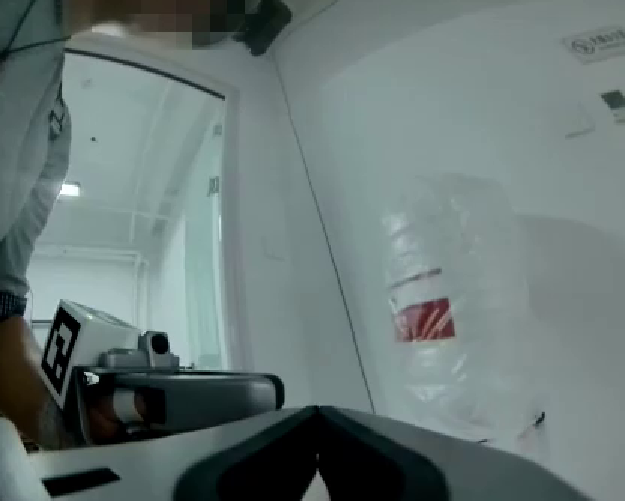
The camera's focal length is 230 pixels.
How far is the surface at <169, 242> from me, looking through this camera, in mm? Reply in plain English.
In this image, the depth of the surface at <169, 242> is roughly 3065 millimetres.
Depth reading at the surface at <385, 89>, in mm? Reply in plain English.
The camera's distance to the surface at <385, 89> comes out to 740 millimetres.
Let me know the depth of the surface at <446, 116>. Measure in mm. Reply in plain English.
The surface at <446, 116> lies at roughly 565 millimetres from the camera.
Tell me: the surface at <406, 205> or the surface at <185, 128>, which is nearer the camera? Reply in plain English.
Depth-wise, of the surface at <406, 205> and the surface at <185, 128>, the nearer is the surface at <406, 205>.
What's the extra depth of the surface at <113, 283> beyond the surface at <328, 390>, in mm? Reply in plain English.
The surface at <113, 283> is more remote from the camera than the surface at <328, 390> by 2433 millimetres.
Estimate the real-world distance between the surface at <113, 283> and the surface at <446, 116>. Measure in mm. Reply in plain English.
The segment joining the surface at <113, 283> and the surface at <446, 116> has a length of 4578 millimetres.
